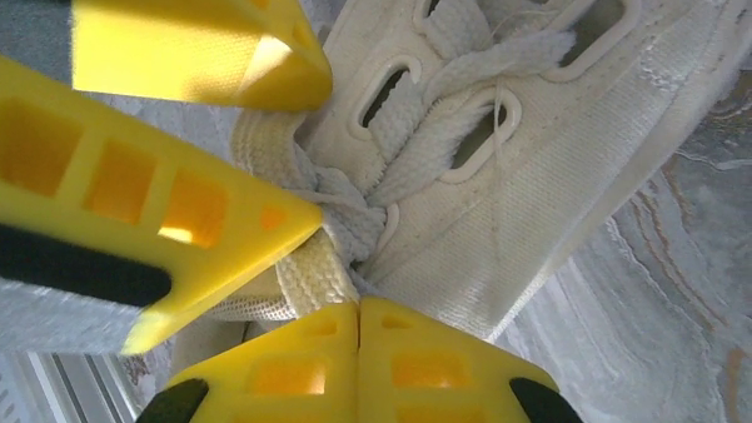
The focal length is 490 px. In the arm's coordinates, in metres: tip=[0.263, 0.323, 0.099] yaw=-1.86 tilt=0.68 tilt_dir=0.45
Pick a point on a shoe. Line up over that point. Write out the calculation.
Shoe: pixel (524, 59)
Going straight down, the gripper lands at: (474, 251)
Error right in the picture ≈ 0.029 m
Error up in the picture ≈ 0.051 m
Picture right, in the arm's axes = (cos(yaw), sin(yaw)) = (cos(-1.86), sin(-1.86)) = (-0.285, -0.958)
Picture up, in the arm's axes = (-sin(yaw), cos(yaw)) = (0.958, -0.285)
Move = error right × picture right + error up × picture up = 0.029 × (-0.285, -0.958) + 0.051 × (0.958, -0.285) = (0.041, -0.042) m
Target = tip + move = (0.263, 0.323) + (0.041, -0.042) = (0.304, 0.281) m
Distance to move = √(0.041² + (-0.042)²) = 0.059 m
Lined up already (within 0.02 m)? 0.059 ≥ 0.02, so no
